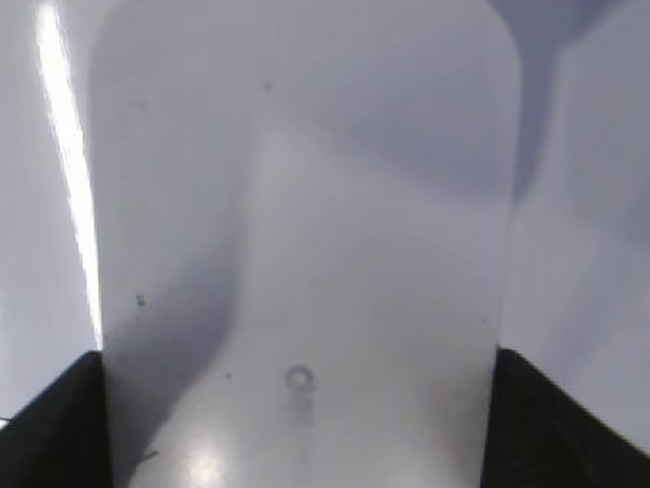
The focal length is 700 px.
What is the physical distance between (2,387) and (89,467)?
7.18 inches

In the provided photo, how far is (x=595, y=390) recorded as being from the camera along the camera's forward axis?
0.211 metres

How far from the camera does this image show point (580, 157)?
0.185 m

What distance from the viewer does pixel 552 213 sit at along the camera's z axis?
0.193 meters

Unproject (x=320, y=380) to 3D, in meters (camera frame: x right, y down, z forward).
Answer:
(-0.001, 0.022, 0.112)

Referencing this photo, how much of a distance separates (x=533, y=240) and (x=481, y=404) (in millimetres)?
96

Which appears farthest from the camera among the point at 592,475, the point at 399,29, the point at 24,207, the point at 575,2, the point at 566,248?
the point at 24,207

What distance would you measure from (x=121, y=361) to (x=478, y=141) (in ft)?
0.211

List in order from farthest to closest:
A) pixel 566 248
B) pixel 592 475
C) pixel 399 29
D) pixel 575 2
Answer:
pixel 566 248, pixel 575 2, pixel 399 29, pixel 592 475

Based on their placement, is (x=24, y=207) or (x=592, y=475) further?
(x=24, y=207)

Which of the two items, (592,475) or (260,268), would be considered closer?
(592,475)

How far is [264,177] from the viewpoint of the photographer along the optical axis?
0.103 meters

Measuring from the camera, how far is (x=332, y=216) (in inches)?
4.14

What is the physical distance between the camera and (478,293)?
11.1cm

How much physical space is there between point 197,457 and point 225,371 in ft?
0.054

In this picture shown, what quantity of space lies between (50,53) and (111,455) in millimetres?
137

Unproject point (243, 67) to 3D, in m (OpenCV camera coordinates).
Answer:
(-0.012, -0.025, 0.100)

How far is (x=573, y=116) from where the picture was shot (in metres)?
0.182

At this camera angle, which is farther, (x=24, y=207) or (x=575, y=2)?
(x=24, y=207)

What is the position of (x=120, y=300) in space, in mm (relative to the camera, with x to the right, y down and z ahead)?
(-31, 9, 105)

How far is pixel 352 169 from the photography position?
0.104 m

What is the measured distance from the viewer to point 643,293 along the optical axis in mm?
196

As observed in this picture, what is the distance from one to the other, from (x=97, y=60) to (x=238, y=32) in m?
0.020
